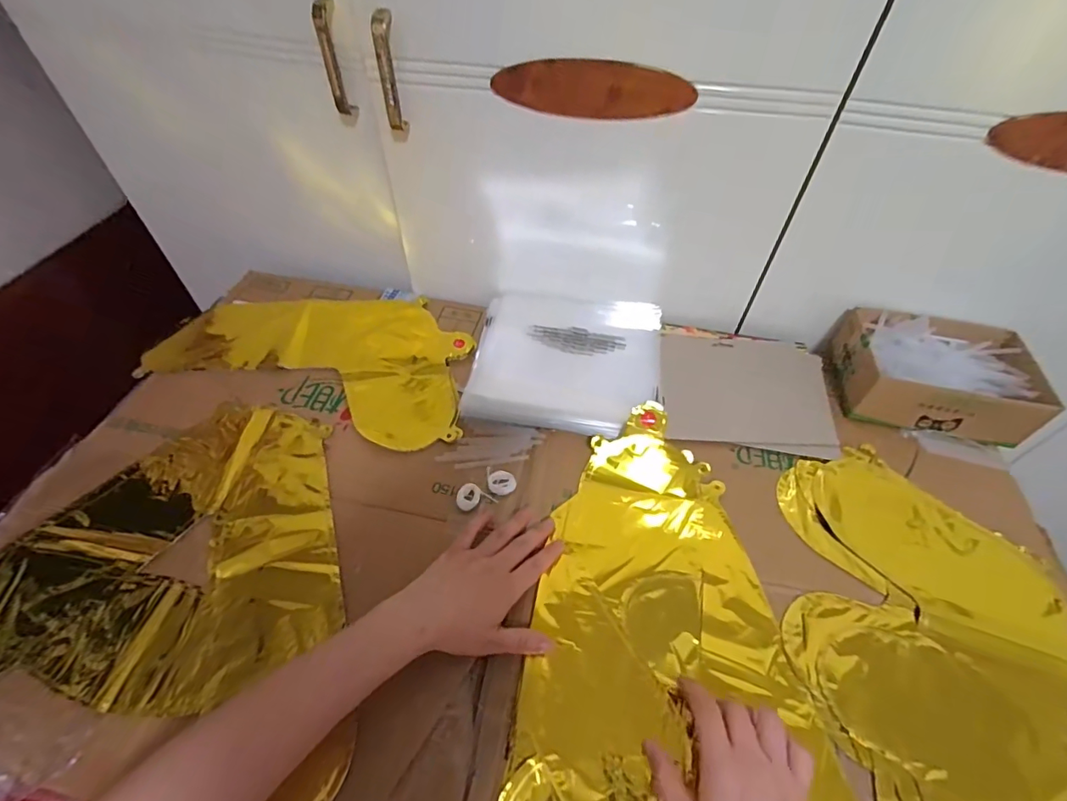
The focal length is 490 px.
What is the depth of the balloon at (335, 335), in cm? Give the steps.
Edge pixels: (154, 347), (462, 435)
Physical span: about 39.5 cm
Span in the image = sqrt((462 - 154)^2 + (435 - 347)^2) = 320 px
Distance = focal length * physical span / span in the image = 490 * 39.5 / 320 = 60.5 cm
